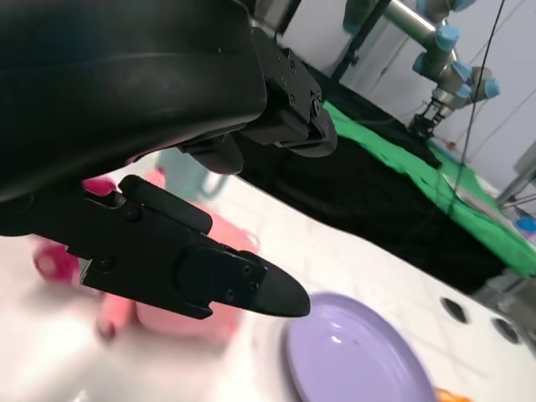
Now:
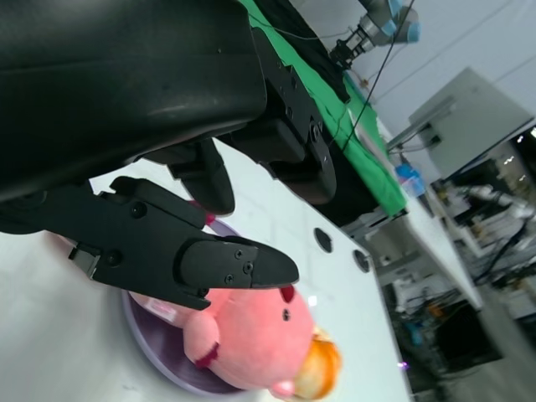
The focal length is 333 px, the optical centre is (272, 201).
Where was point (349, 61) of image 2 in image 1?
[431, 130]
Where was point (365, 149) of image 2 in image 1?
[473, 209]
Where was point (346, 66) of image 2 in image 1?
[429, 135]
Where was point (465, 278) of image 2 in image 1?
out of view
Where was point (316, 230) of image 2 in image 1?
[445, 300]
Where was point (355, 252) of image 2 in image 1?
[496, 321]
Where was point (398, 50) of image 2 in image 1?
[480, 106]
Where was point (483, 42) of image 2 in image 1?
out of view
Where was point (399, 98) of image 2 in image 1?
[496, 150]
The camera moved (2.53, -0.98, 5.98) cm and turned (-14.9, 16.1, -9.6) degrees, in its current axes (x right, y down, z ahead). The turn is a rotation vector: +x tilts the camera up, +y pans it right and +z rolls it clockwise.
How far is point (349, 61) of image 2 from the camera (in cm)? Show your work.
Same point in image 1: (431, 130)
Lens distortion: small
Without the rotation = (431, 130) rotated by (14.9, -16.1, 9.6) degrees = (351, 64)
Shift in y = 64 - 61 = 3 px, too small to triangulate
Estimated depth ~ 130.7 cm
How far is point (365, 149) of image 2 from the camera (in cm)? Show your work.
Same point in image 1: (473, 209)
Lens distortion: small
Without the rotation = (473, 209) rotated by (14.9, -16.1, 9.6) degrees = (367, 148)
Shift in x = 367 - 365 = 2 px, too small to triangulate
Estimated depth ~ 99.2 cm
